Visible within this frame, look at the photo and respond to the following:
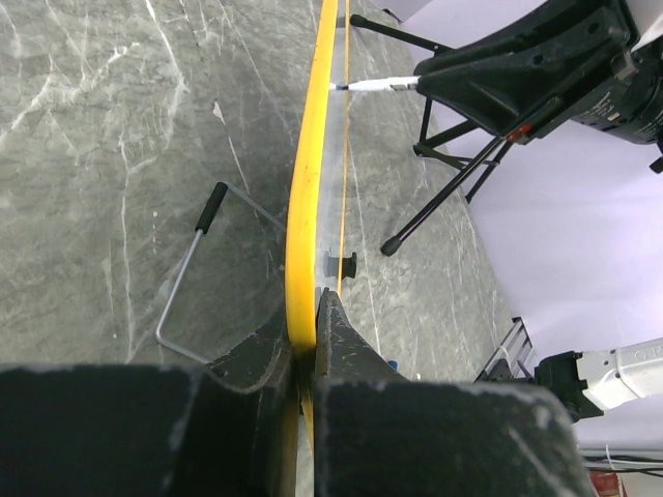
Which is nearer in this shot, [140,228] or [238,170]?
[140,228]

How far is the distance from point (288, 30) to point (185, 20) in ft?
0.57

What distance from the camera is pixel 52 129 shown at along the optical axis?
0.877ft

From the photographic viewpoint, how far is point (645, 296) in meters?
0.75

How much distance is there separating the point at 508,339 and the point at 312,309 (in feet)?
2.61

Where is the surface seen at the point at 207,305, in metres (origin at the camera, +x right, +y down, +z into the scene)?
(-0.095, 0.043, 0.316)

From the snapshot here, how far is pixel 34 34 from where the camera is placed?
0.28m

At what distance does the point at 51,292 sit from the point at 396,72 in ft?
2.35

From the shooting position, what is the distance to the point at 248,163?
1.303ft

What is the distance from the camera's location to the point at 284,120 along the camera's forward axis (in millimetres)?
462

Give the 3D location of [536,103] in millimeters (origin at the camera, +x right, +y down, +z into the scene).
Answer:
(148, -107, 289)

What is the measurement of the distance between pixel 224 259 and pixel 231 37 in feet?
0.84

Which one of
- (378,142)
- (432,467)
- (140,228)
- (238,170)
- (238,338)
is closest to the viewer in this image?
(432,467)

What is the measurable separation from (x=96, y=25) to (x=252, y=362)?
0.35 metres

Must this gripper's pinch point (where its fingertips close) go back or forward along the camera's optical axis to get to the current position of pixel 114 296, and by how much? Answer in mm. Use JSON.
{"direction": "forward", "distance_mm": 116}

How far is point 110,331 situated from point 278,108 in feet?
1.01

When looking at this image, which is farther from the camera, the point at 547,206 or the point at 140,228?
the point at 547,206

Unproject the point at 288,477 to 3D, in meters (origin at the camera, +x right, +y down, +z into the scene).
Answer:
(-0.007, 0.041, 0.073)

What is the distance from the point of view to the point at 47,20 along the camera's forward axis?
28.8cm

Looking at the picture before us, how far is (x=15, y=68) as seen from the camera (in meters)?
0.26

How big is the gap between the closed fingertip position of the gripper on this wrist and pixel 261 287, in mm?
222

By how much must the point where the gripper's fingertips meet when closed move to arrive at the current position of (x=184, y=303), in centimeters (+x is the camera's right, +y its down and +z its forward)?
(-10.2, 2.2, 15.2)

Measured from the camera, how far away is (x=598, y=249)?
0.77 meters

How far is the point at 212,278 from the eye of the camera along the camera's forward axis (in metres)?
0.33

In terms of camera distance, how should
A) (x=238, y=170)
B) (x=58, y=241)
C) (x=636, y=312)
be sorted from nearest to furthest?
(x=58, y=241) < (x=238, y=170) < (x=636, y=312)

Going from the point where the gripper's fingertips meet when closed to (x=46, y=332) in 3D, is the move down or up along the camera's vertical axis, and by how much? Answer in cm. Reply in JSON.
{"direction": "down", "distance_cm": 2.9}

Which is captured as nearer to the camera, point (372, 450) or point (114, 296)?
point (372, 450)
